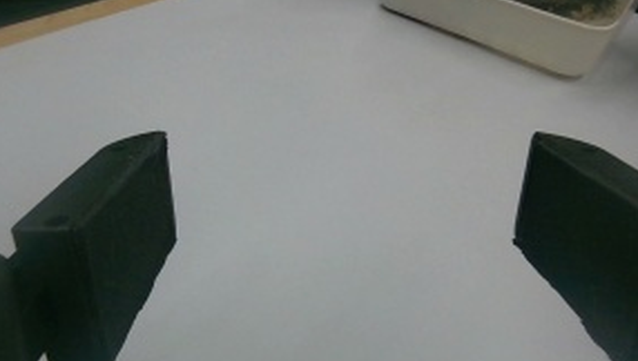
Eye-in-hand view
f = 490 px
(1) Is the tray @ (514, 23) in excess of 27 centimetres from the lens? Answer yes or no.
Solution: Yes.
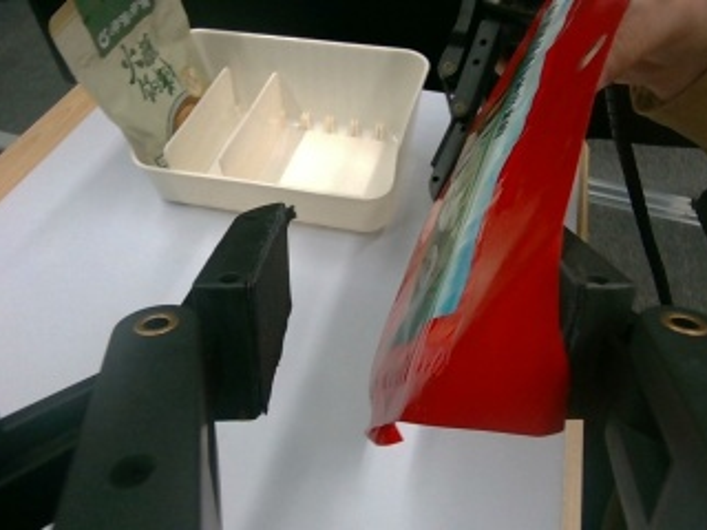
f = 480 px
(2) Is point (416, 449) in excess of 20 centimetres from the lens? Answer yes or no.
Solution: Yes.
